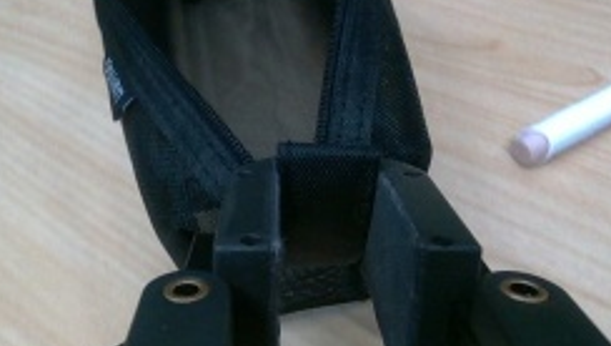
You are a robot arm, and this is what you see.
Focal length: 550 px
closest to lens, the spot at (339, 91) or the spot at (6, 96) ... spot at (339, 91)
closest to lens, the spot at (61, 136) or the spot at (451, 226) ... spot at (451, 226)
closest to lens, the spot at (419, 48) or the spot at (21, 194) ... spot at (21, 194)
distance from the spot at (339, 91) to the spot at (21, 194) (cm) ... 15.0
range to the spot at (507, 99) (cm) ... 22.0
